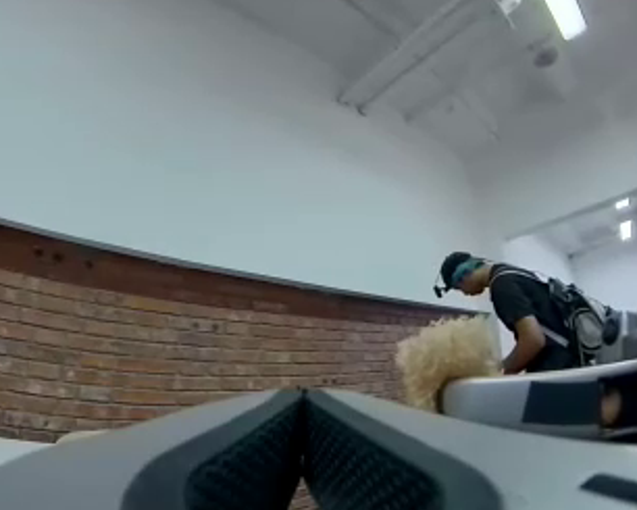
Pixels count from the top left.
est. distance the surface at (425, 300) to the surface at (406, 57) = 5.6 ft
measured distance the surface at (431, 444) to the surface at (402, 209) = 7.5 ft
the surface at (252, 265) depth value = 4.5 ft
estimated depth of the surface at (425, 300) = 7.0 ft
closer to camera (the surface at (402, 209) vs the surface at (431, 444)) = the surface at (431, 444)
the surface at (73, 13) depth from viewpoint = 3.4 ft
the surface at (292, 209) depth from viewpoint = 5.2 ft
